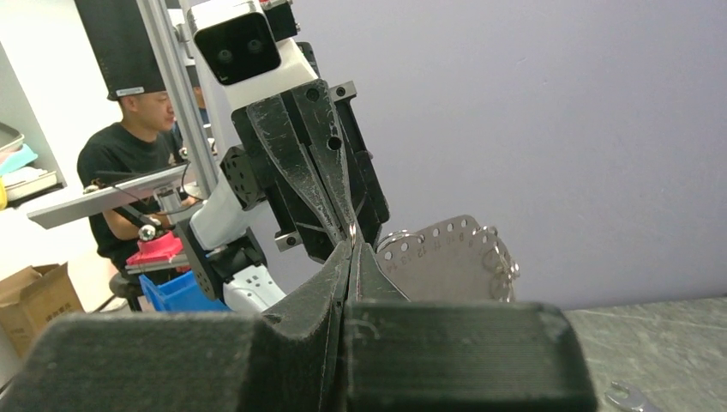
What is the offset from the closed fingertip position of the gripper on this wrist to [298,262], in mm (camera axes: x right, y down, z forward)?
(-137, 97, 595)

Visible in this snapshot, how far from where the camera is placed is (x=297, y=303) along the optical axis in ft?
0.275

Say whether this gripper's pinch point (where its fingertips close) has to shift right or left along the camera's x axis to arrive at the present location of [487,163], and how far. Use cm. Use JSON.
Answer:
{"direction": "right", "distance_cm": 20.8}

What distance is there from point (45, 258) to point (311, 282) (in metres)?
3.030

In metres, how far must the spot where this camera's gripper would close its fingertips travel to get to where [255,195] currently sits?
0.233

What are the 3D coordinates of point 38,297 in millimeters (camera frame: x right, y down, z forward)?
(-1794, 502, 1988)

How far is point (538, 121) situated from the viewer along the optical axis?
61.0cm

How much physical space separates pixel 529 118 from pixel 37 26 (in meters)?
3.216

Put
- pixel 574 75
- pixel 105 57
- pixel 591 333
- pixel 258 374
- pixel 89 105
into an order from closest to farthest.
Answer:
pixel 258 374, pixel 574 75, pixel 591 333, pixel 105 57, pixel 89 105

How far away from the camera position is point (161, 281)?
117.9 cm

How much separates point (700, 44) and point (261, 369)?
76.7 cm

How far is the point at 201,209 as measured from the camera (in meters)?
0.489

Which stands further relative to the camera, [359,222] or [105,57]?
[105,57]

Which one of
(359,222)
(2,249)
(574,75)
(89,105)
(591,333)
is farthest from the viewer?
(89,105)

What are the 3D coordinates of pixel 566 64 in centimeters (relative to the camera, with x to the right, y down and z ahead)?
(30.7, -21.8, 57.8)

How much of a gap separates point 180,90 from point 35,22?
2736mm

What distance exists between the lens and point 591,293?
702 mm

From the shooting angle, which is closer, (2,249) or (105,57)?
(105,57)

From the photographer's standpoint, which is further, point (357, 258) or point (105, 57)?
point (105, 57)

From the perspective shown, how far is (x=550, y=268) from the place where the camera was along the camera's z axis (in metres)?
0.693

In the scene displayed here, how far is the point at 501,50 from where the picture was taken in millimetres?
582

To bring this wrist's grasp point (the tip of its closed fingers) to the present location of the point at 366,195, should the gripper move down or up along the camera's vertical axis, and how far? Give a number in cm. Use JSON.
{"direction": "up", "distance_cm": 2.5}

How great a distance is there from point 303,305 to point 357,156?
17.0 cm

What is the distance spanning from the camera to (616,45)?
1.845 feet

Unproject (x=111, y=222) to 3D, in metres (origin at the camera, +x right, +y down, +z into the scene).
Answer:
(-0.885, 0.063, 1.263)

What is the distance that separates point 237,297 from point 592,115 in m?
0.613

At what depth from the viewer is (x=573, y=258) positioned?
0.683 meters
